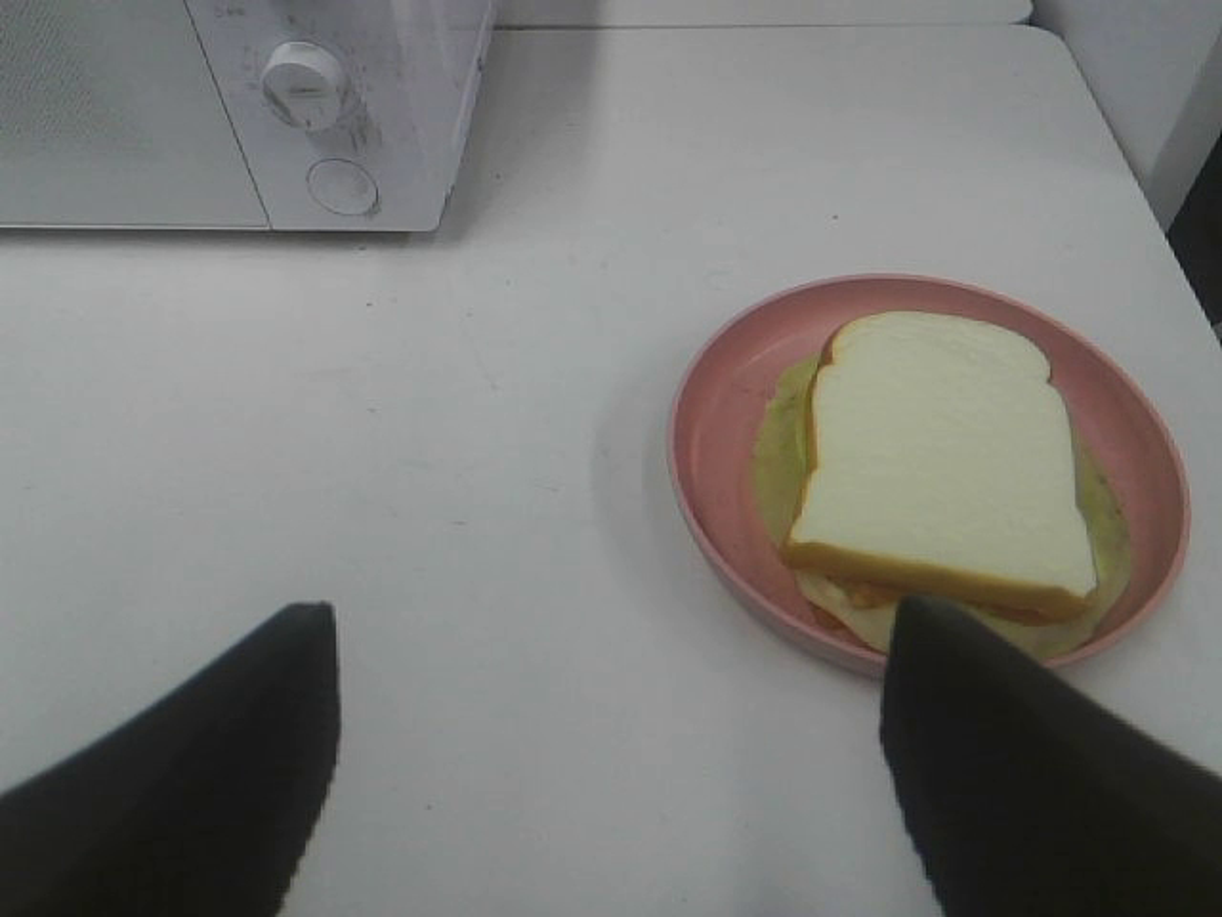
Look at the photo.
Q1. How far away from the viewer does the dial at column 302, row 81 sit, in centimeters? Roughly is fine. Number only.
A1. 43

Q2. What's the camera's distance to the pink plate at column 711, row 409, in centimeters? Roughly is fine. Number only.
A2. 44

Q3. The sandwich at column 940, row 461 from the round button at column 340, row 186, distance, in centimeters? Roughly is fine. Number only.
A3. 33

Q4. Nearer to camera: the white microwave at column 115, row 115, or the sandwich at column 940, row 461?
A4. sandwich

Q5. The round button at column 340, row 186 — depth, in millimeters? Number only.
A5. 499

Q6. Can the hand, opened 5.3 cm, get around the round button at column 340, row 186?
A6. Yes

